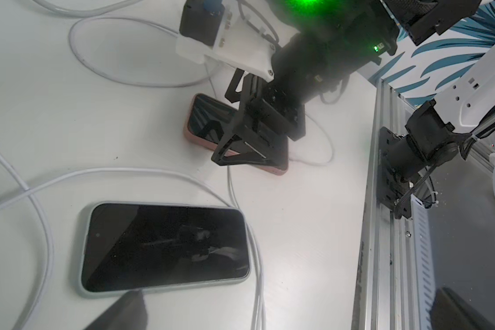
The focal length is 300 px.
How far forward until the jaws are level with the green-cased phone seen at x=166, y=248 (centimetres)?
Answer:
Around 14.0 cm
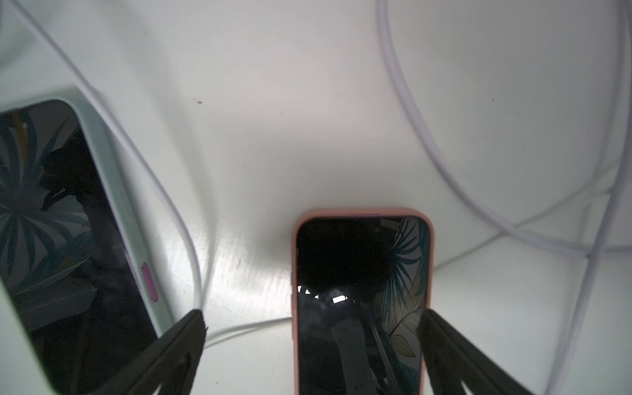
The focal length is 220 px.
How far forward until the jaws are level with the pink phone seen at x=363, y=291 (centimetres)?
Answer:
Around 2.5 cm
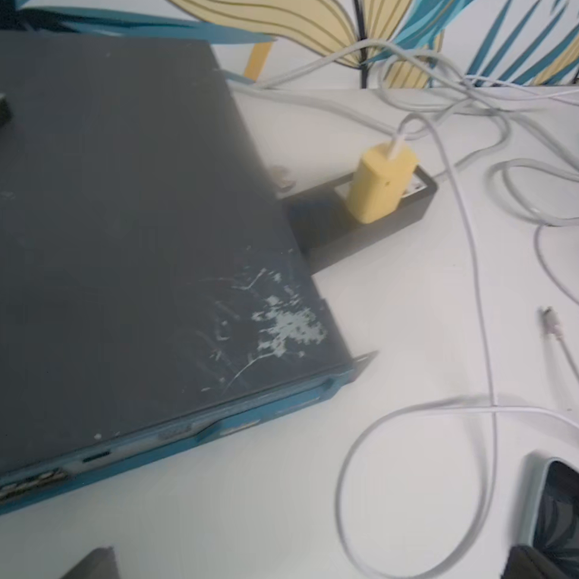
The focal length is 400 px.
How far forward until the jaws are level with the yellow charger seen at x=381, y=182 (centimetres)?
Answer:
Around 23.3 cm
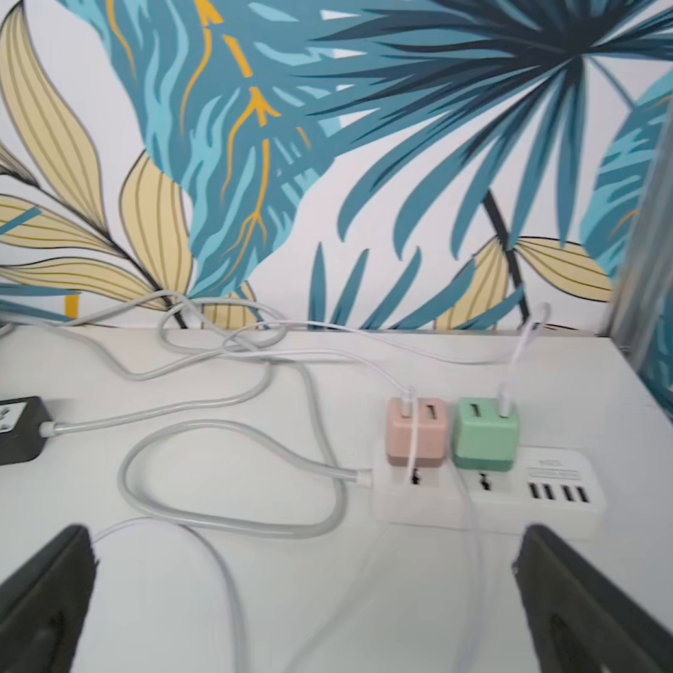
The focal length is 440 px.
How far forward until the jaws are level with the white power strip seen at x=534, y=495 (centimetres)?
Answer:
Around 15.8 cm
